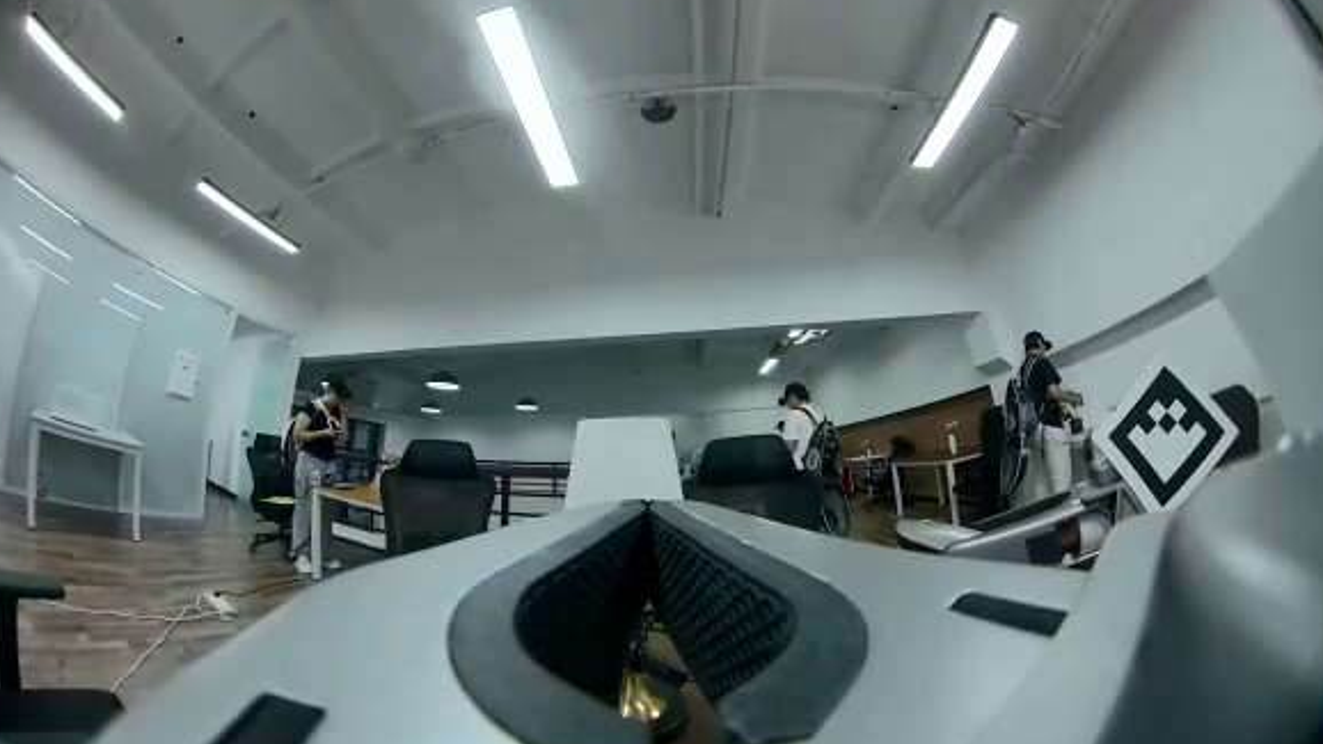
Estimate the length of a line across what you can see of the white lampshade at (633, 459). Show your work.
Real size ~ 12.3 cm
Endpoints: (572, 465), (676, 455)
Size in pixels = sqrt((676 - 572)**2 + (465 - 455)**2) = 104 px
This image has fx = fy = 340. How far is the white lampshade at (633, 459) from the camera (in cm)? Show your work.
Depth = focal length * real size / size in pixels = 340 * 12.3 / 104 = 40.2 cm
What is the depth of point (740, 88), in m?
1.75
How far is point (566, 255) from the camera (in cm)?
351.1
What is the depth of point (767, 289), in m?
3.21
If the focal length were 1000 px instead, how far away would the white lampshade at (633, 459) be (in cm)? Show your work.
Depth = focal length * real size / size in pixels = 1000 * 12.3 / 104 = 118.3 cm
